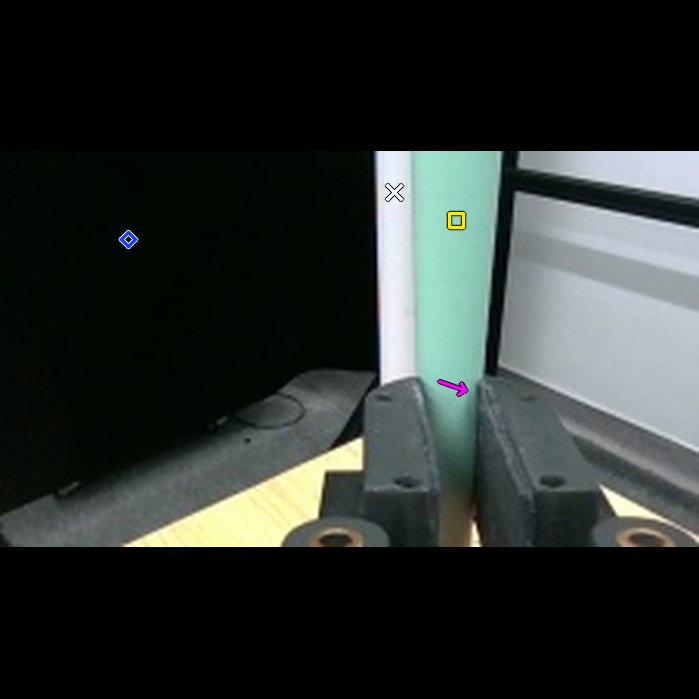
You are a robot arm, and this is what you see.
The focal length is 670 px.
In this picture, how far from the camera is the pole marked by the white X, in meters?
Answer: 0.15 m
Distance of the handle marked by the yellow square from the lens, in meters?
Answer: 0.09 m
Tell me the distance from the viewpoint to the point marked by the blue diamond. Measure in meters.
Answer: 1.42 m
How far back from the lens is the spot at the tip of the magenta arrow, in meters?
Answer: 0.10 m
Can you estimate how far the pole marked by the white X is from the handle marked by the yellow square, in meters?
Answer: 0.06 m
